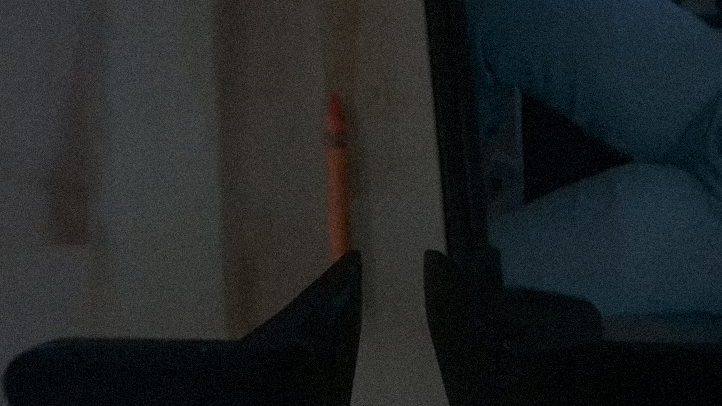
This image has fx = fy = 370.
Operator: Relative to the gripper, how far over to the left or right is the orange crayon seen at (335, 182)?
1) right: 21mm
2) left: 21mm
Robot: 2
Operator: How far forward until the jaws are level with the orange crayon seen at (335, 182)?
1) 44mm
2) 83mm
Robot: 1
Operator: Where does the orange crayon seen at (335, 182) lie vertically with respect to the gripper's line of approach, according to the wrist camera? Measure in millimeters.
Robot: Up: 14mm.
